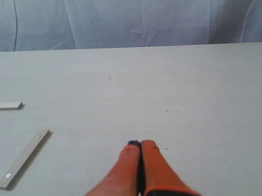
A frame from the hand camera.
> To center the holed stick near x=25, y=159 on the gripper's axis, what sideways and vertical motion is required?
left: 17.4 cm; down: 13.1 cm
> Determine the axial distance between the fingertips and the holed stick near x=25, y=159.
18.2 cm
